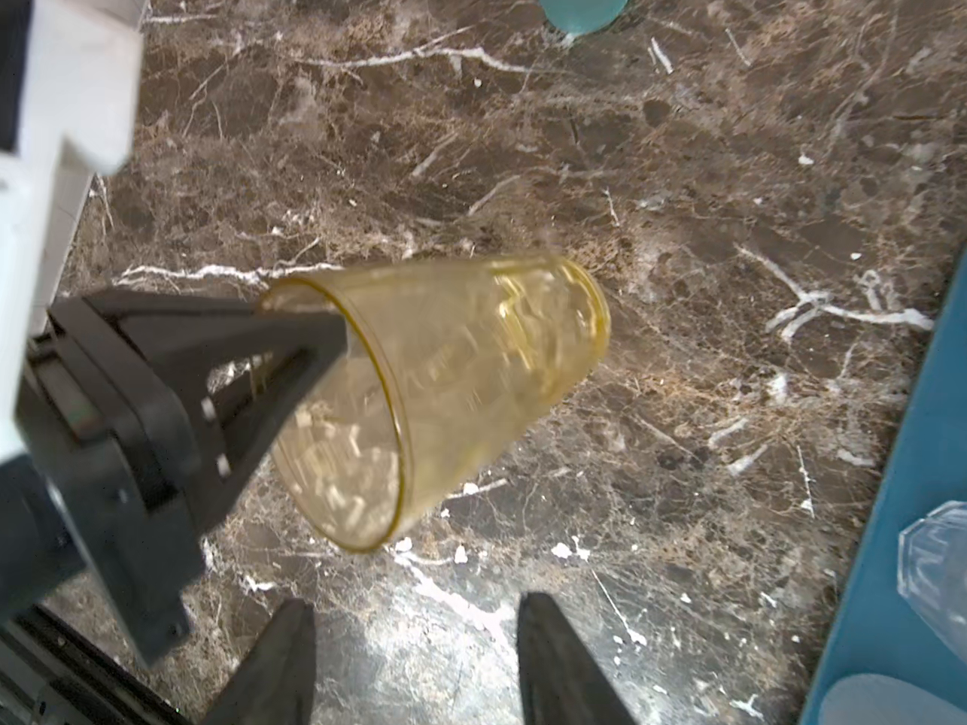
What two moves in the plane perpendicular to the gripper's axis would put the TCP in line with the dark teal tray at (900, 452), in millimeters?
Right 235mm; down 70mm.
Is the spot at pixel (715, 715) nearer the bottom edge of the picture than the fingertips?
Yes.
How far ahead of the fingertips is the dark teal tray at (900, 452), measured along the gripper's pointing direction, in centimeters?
13.7cm.
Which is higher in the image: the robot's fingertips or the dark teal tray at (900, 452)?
The dark teal tray at (900, 452).
